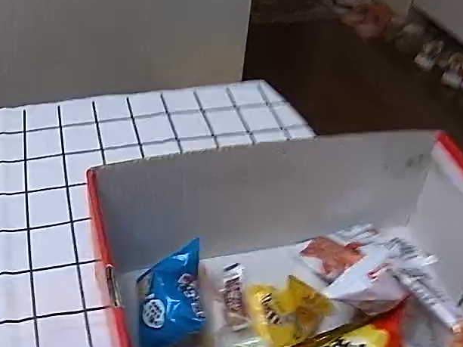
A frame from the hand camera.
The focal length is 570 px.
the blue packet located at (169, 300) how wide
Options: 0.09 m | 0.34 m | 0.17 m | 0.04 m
0.04 m
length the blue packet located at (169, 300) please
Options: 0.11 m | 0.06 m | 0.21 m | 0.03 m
0.06 m
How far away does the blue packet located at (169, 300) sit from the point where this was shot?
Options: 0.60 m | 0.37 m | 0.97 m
0.37 m
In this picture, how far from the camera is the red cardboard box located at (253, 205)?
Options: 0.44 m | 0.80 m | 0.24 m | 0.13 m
0.44 m
